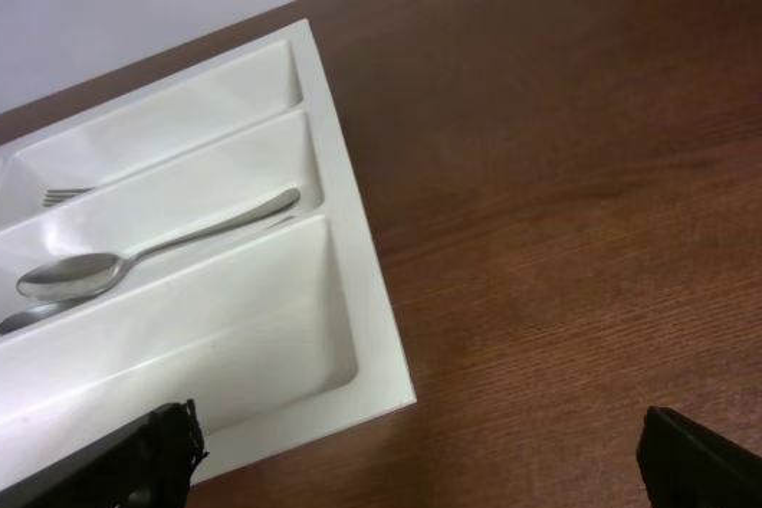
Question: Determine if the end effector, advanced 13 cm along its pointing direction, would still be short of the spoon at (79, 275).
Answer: yes

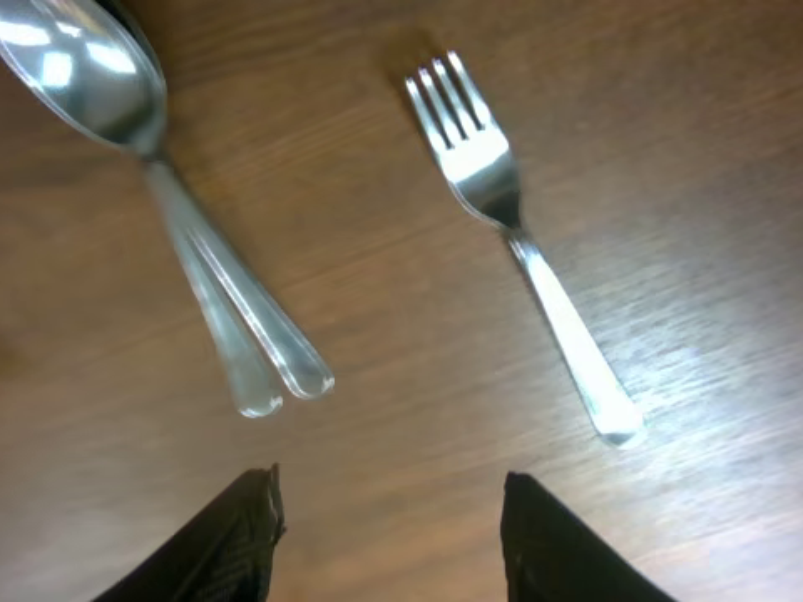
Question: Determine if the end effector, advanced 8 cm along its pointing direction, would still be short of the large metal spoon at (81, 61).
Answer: yes

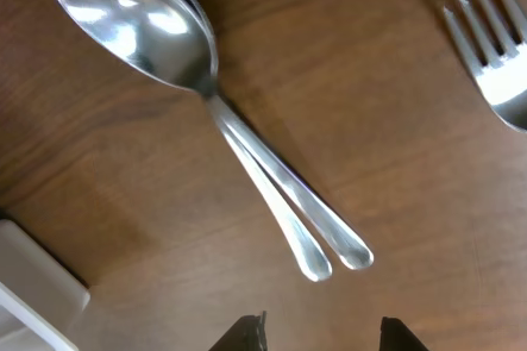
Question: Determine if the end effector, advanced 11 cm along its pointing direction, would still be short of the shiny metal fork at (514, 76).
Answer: no

